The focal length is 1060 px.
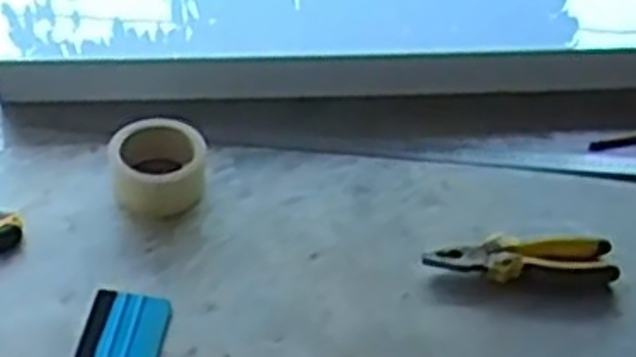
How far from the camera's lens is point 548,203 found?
1096 millimetres

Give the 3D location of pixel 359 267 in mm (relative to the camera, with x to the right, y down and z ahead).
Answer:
(40, 86, 1019)

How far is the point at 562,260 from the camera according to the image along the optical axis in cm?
104.4

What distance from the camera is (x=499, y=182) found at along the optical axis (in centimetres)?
112.5

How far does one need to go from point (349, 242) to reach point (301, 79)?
23.9cm

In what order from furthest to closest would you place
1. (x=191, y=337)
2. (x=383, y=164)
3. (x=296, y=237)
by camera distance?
(x=383, y=164) → (x=296, y=237) → (x=191, y=337)

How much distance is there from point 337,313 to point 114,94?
1.257 feet

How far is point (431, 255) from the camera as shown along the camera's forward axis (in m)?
1.051

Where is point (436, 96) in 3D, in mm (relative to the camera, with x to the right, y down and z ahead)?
(136, -95, 1214)

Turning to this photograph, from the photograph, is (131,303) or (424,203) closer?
(131,303)

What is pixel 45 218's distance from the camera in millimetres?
1049

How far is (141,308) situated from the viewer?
3.173 ft

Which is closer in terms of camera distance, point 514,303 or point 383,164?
point 514,303

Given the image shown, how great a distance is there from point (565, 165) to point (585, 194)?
0.079 m

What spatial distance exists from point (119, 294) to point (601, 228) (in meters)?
0.488

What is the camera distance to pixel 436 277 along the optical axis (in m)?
1.026

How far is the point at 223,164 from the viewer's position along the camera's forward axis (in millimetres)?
1111

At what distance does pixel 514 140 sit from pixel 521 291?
0.736 feet

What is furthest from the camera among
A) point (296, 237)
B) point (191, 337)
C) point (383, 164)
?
point (383, 164)

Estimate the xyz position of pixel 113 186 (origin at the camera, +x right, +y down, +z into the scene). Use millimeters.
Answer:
(-208, 8, 1081)

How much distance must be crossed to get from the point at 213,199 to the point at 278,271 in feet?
0.382

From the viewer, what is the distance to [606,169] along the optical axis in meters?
1.175
